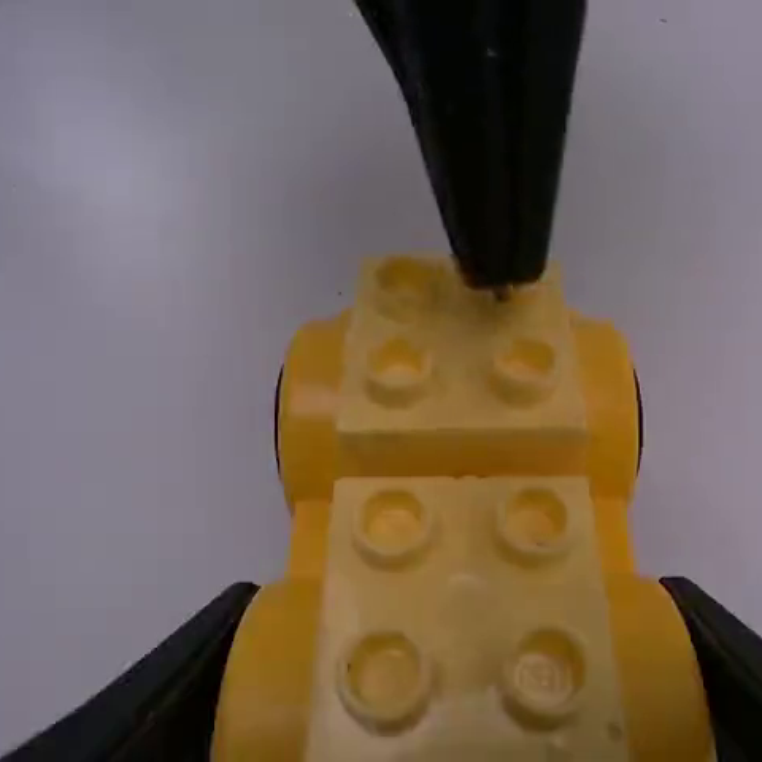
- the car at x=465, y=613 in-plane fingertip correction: Left: 0.0 cm and up: 2.1 cm.
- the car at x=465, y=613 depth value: 6.8 cm.
